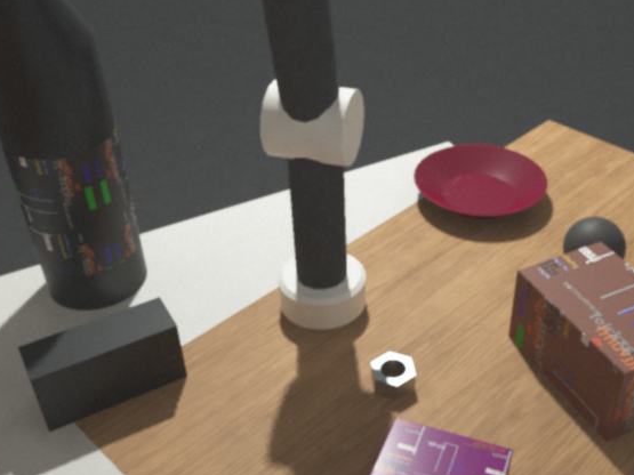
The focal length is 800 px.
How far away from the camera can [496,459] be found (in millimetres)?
532

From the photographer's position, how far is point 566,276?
614mm

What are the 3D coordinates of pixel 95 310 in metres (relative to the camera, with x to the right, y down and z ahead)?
(-0.195, 0.064, 0.723)

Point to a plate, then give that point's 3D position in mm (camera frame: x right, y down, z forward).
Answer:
[480, 180], at (178, -62, 857)

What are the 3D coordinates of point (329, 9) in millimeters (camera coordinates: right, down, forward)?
(9, -152, 531)

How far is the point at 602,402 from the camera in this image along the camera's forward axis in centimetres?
56.2

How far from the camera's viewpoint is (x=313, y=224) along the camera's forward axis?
2.085 feet

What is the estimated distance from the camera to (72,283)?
0.705 meters

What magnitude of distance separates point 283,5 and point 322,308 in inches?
10.32

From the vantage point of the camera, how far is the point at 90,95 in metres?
0.624

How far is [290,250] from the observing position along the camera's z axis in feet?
2.557

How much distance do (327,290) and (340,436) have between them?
132 millimetres

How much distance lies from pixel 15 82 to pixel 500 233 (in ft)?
1.498

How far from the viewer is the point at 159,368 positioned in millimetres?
632

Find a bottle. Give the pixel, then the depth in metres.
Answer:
[57,135], 0.621 metres

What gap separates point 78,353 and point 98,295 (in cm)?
12.2
